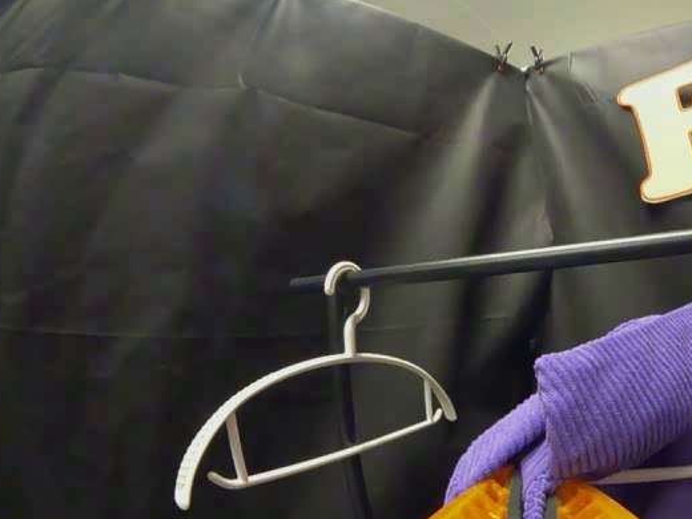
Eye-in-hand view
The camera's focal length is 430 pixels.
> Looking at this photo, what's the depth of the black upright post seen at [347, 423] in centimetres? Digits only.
35.8
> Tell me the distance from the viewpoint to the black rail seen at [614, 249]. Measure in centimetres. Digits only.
23.0
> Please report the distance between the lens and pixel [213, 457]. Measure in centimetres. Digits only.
50.6
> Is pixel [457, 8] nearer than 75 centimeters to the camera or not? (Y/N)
N
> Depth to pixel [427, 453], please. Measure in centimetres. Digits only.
61.1
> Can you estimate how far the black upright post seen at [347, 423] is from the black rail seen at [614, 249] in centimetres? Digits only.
27.6
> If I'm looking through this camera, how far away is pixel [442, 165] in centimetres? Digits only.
75.2
